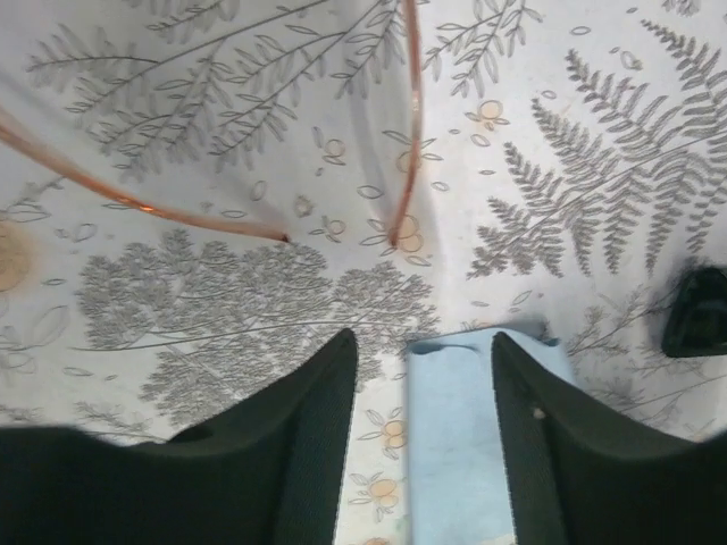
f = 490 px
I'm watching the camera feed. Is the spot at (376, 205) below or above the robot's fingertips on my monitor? above
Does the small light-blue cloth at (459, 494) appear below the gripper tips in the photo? yes
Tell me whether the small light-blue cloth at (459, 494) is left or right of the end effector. right
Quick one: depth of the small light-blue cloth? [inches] 9.7 inches
